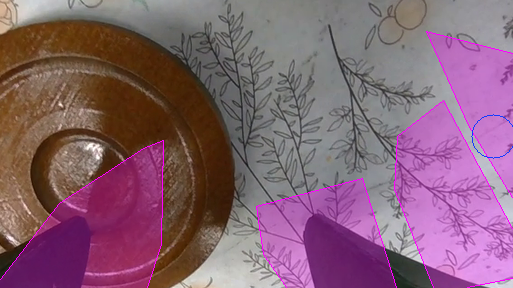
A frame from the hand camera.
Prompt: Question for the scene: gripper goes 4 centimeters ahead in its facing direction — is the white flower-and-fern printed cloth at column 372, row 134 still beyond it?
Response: No.

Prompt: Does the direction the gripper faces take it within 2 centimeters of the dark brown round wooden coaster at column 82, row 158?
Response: No.

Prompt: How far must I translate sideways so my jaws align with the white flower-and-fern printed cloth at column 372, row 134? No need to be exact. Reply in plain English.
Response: The left-right offset of the white flower-and-fern printed cloth at column 372, row 134 with respect to the end effector is 6 centimeters right.

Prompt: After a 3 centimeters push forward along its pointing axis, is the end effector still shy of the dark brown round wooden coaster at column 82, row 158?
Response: No.

